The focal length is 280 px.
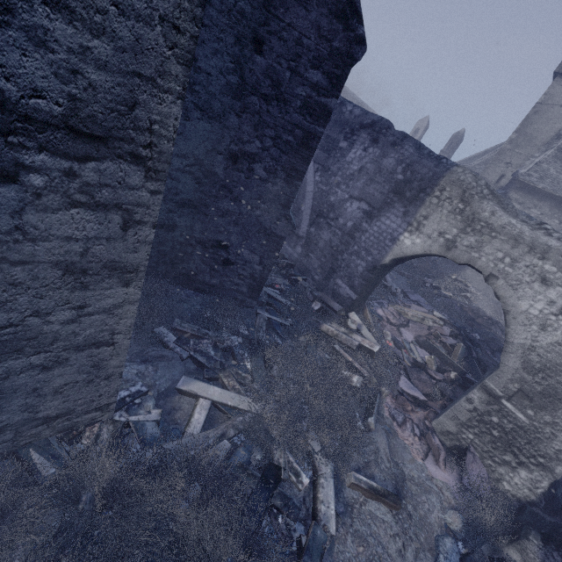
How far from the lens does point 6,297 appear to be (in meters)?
1.75

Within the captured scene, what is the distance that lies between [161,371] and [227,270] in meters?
2.35

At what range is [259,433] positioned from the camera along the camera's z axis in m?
3.65

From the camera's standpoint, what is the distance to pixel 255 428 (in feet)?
12.4

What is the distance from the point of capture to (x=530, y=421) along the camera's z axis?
14.8 feet

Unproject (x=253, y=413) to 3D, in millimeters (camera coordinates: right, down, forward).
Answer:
(-378, 1804, 3836)

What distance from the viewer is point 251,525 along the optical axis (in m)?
2.88

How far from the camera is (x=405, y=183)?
235 inches

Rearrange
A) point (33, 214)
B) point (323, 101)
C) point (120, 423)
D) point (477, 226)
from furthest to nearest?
point (477, 226), point (323, 101), point (120, 423), point (33, 214)

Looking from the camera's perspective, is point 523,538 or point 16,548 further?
point 523,538

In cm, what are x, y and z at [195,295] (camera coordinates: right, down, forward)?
(-181, 31, 594)

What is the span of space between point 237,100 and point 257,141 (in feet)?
2.07

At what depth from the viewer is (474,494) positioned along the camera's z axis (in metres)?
4.66

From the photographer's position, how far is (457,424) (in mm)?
5270

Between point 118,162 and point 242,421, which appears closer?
point 118,162

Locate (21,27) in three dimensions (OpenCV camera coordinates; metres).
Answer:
(-1.05, -1.03, 1.14)

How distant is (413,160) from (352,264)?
258cm

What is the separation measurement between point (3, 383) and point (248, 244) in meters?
3.97

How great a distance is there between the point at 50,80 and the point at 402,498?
226 inches

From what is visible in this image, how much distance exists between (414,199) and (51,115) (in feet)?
19.7

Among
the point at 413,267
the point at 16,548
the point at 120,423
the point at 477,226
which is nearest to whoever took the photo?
the point at 16,548

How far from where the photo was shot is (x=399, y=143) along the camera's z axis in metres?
6.11
